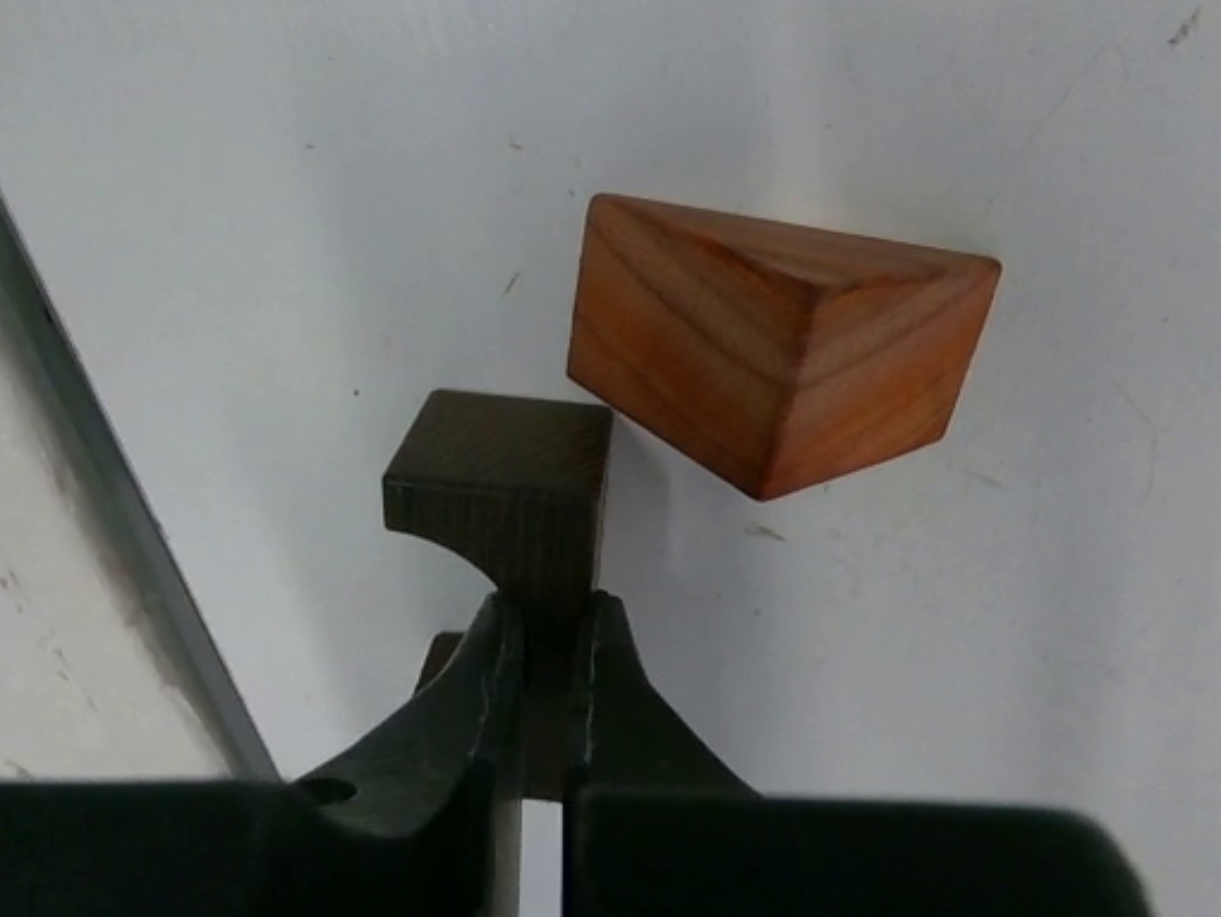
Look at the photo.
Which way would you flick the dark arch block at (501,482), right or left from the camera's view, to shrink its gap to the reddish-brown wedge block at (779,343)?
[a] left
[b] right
[b]
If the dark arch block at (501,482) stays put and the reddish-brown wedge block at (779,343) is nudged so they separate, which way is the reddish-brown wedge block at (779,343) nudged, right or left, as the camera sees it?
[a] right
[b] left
[a]
